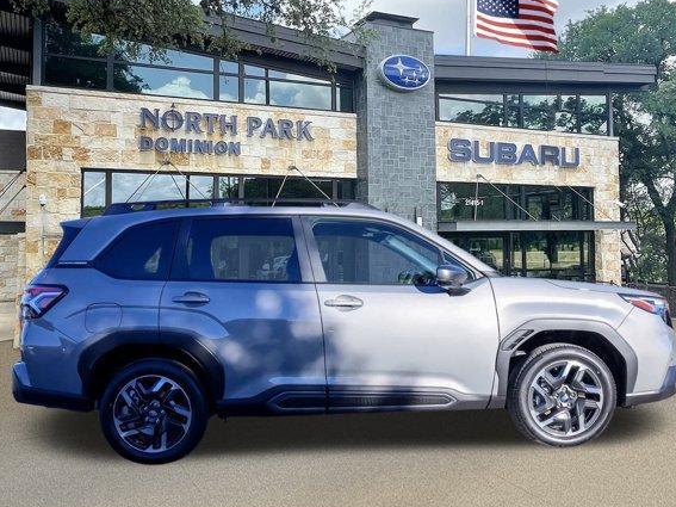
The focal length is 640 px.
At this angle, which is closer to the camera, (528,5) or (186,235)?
(186,235)

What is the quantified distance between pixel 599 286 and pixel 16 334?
10664mm

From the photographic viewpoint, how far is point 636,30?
96.8 ft

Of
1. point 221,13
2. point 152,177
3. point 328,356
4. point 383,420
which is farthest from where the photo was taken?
point 152,177

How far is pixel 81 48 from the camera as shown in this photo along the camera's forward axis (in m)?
13.1

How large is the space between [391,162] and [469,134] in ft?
9.12

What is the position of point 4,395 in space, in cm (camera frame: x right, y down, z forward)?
(-369, 157, 708)

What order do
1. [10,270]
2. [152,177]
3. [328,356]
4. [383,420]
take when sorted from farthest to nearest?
[10,270]
[152,177]
[383,420]
[328,356]

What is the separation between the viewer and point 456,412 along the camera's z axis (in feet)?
19.3

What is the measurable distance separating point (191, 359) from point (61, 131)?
9.71 meters

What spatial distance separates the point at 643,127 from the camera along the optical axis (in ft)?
94.9

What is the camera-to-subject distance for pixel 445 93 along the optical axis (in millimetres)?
17899

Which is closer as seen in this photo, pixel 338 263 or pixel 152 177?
pixel 338 263

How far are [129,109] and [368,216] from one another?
9.96m

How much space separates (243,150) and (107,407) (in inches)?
422

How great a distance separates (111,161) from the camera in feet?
43.2

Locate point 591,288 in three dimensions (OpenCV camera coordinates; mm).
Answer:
(1985, 270, 4966)

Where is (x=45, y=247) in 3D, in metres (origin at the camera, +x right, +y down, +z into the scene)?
(-5.64, -0.12, 12.35)

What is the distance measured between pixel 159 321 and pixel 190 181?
10076 mm

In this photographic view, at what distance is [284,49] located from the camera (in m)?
14.7

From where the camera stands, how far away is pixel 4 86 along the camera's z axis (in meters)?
20.6

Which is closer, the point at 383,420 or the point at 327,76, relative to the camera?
the point at 383,420

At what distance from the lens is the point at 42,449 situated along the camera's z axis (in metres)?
4.99
